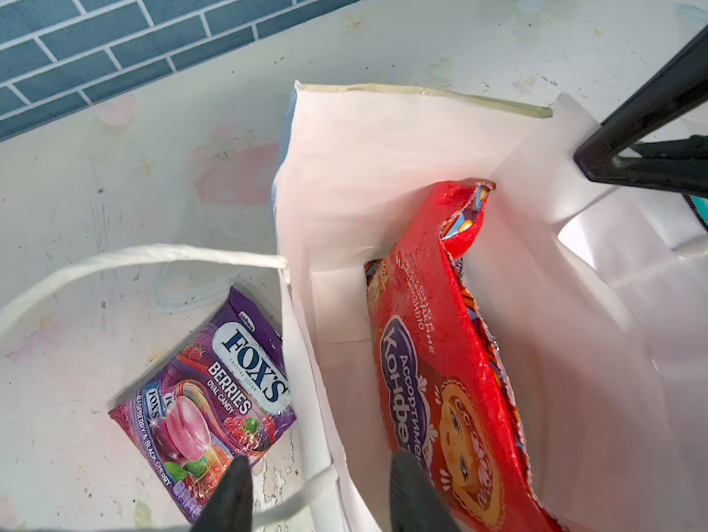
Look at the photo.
### If the purple candy packet at (209,411) were exchanged with the large red packet at (451,416), would the purple candy packet at (209,411) have to travel rightward in the camera's view?
(A) yes (B) no
(A)

### If this photo were mirrored left-to-right, would the purple candy packet at (209,411) appear on the right or left of the large red packet at (451,416)?
(A) left (B) right
(B)

### First claim: the large red packet at (451,416) is not nearer the camera than the purple candy packet at (209,411). Second claim: the purple candy packet at (209,411) is not nearer the camera than the large red packet at (451,416). Which is mistaken, the second claim or the first claim?
(A) the second claim (B) the first claim
(B)

### Suppose a radar at the camera lens pinged once. Would the echo off the large red packet at (451,416) arrive before the echo off the purple candy packet at (209,411)?
(A) yes (B) no
(A)

